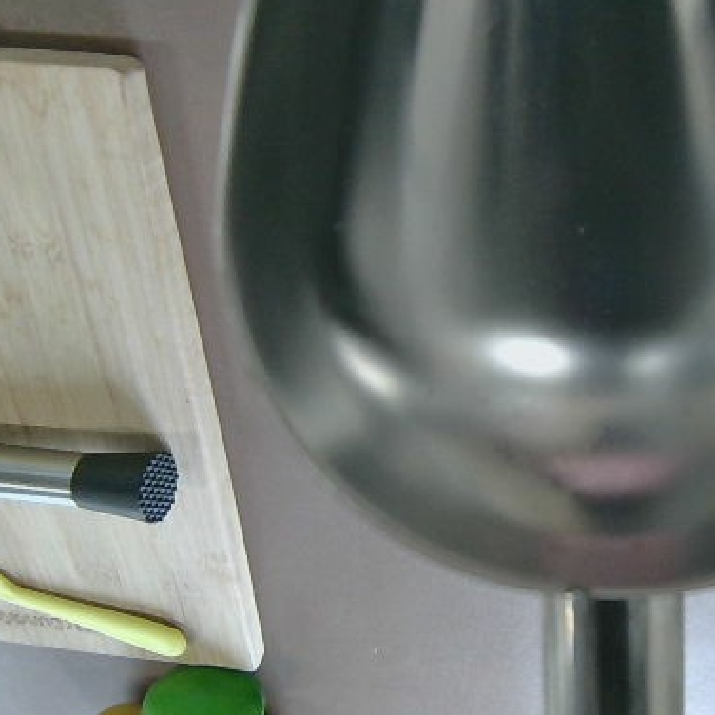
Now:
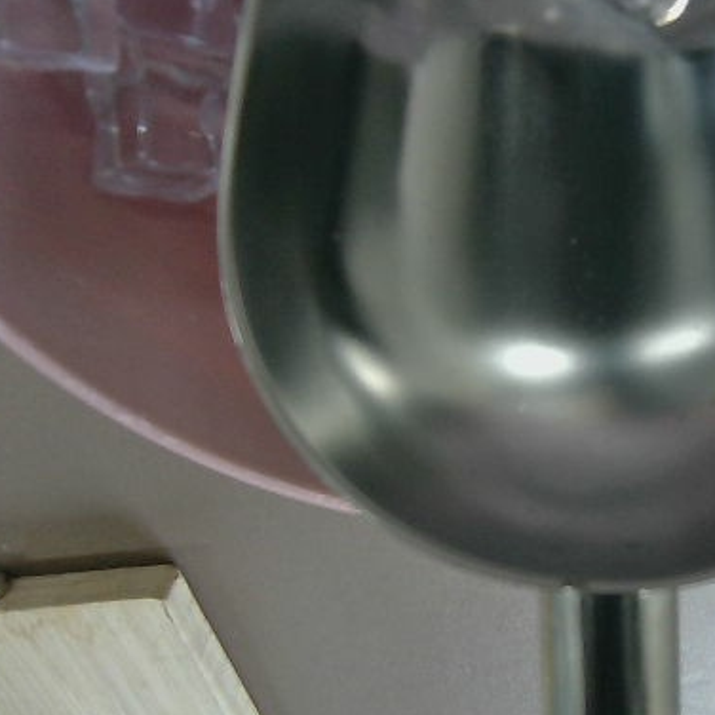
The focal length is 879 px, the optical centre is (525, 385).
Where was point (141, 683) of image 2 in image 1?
[82, 184]
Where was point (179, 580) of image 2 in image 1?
[139, 72]
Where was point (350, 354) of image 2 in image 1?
moved
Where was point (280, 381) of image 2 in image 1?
moved
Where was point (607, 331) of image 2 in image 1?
moved
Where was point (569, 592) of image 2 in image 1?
moved
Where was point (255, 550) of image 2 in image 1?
[219, 60]
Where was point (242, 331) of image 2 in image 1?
moved
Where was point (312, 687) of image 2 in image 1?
hidden
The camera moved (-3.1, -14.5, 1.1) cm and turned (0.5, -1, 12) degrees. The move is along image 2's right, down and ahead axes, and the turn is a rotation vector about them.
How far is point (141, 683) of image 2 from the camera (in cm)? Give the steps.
Same point in image 1: (82, 184)
Lens distortion: small
With the camera's turn undone = (82, 184) rotated by (-0.5, 1, -12) degrees = (71, 288)
Disparity in y = 288 - 683 = -395 px
Pixels from centre = 288 - 385 = -97 px
Depth = (focal length · move down - pixels from centre · move ahead) / disparity = (879 · (-14.5) - (-97) · 1.1) / (-395) = (-12745.5 - (-106.7)) / (-395) = -12638.8 / (-395) = 32.0 cm
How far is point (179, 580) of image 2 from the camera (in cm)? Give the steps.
Same point in image 1: (139, 72)
Lens distortion: small
With the camera's turn undone = (139, 72) rotated by (-0.5, 1, -12) degrees = (103, 167)
Disparity in y = 167 - 580 = -413 px
Pixels from centre = 167 - 385 = -218 px
Depth = (focal length · move down - pixels from centre · move ahead) / disparity = (879 · (-14.5) - (-218) · 1.1) / (-413) = (-12745.5 - (-239.8)) / (-413) = -12505.7 / (-413) = 30.3 cm
